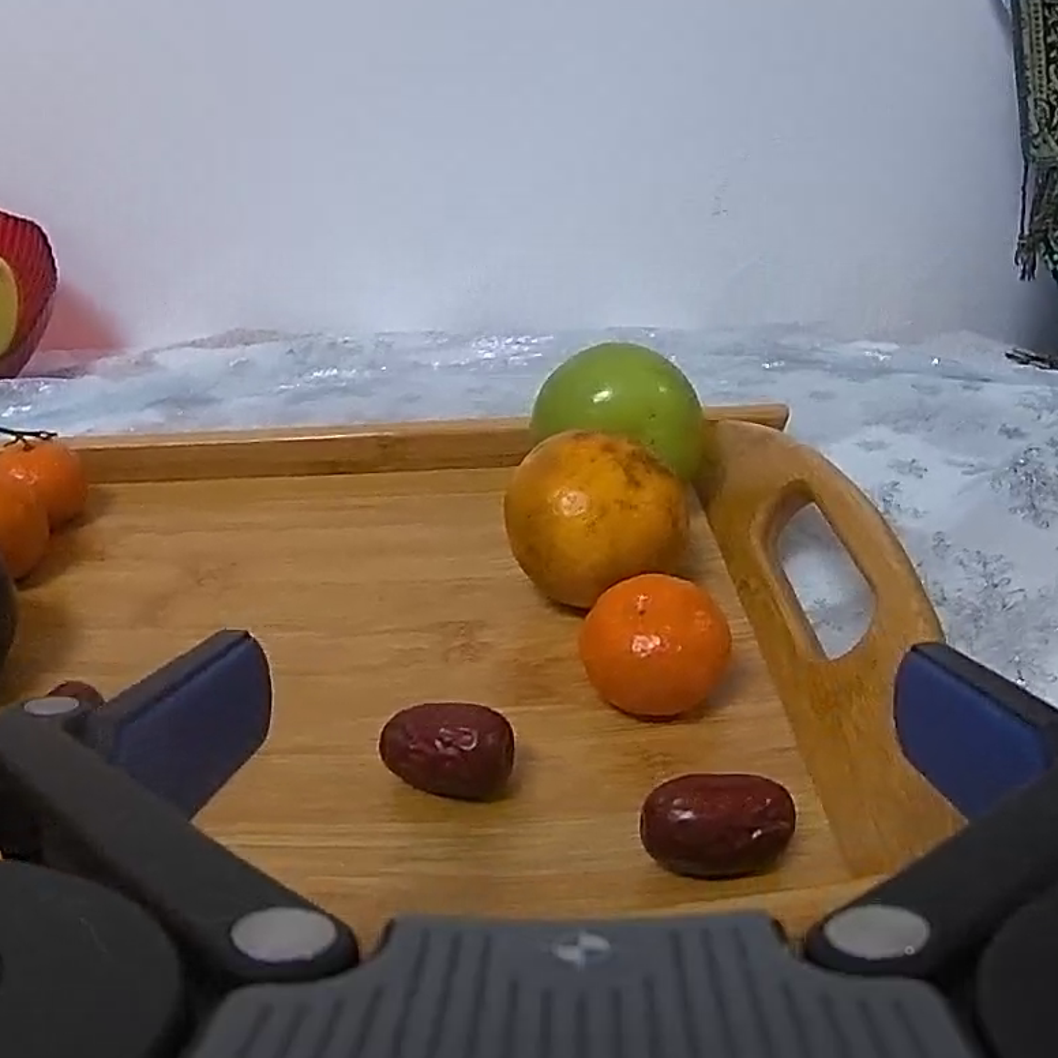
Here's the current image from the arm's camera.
In the image, the tangerine near (653, 645) is, relative to the wooden tray near (359, 552), on the right.
If the robot picked up the green fruit near (615, 386), it would carry it to the wooden tray near (359, 552) by moving it to the left in the frame.
The vertical direction in the picture that takes the green fruit near (615, 386) to the tangerine near (653, 645) is down.
In this shot, the vertical image direction of the green fruit near (615, 386) with respect to the wooden tray near (359, 552) is up.
